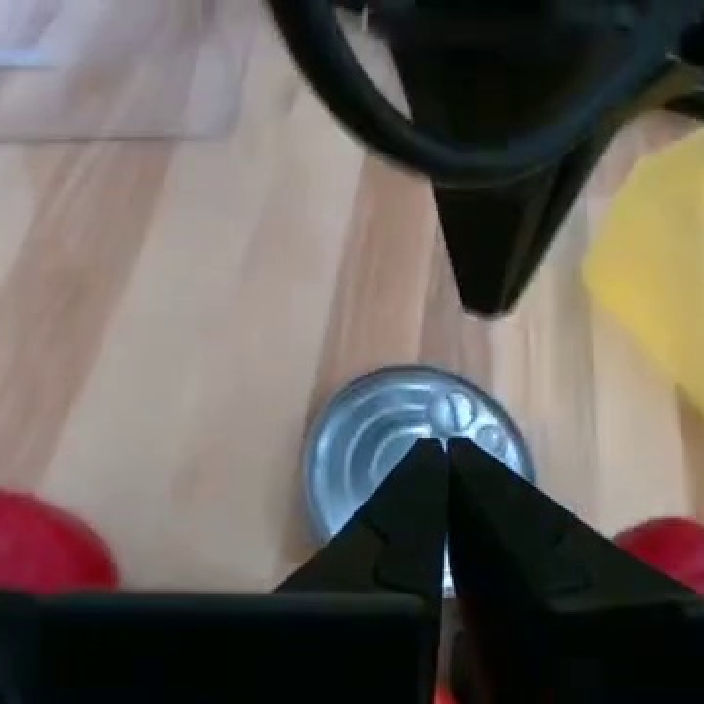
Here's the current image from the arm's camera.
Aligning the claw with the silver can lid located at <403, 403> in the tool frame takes 4 mm to the left and 51 mm down.
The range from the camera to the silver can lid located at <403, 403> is 255 mm.
